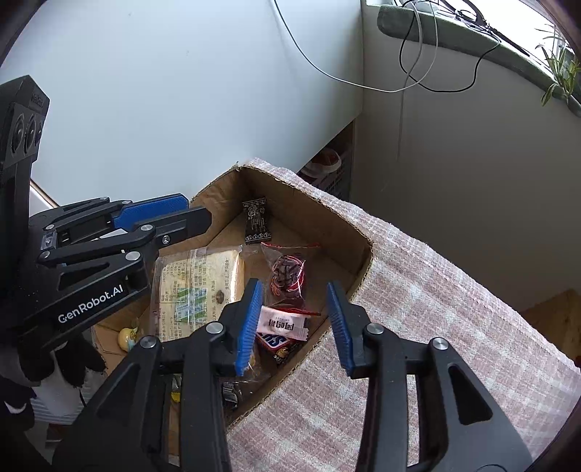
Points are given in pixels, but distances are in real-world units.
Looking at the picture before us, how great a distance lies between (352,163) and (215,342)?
0.734 m

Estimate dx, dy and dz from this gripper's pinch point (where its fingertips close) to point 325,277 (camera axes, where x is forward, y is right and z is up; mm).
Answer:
(84, 32, -8)

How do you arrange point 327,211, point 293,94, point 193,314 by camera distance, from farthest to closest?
1. point 293,94
2. point 327,211
3. point 193,314

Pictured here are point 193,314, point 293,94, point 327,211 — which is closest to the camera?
point 193,314

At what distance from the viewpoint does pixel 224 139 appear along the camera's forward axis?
0.276m

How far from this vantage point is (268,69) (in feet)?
0.843

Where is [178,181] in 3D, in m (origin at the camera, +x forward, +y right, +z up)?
(0.251, -0.142, 0.063)

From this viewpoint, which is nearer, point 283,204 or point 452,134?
point 283,204

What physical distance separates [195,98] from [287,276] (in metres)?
0.219

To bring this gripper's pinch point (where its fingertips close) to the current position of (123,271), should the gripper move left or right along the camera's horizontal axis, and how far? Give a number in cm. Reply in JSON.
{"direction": "left", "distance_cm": 7.0}

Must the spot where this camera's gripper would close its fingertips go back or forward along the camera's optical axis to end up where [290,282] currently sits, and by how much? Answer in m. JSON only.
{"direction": "forward", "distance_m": 0.051}

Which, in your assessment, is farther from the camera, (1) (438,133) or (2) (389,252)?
(1) (438,133)

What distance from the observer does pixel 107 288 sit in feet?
0.214

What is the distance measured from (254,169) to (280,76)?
0.599 ft

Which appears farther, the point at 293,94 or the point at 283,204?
the point at 293,94

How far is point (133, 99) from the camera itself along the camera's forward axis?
0.495 ft

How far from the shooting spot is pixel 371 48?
35.9 centimetres

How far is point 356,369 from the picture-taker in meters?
0.064

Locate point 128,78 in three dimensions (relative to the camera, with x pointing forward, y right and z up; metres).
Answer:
(0.132, -0.156, 0.146)

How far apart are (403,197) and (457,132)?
0.301 meters

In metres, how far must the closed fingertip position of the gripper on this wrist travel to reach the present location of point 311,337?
0.063

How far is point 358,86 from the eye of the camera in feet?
1.488

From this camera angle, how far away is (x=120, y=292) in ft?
0.235

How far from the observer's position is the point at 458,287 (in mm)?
182

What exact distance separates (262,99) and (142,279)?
293mm

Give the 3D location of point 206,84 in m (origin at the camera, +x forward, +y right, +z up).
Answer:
(0.207, -0.099, 0.171)

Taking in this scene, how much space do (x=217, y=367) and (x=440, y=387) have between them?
7.3cm
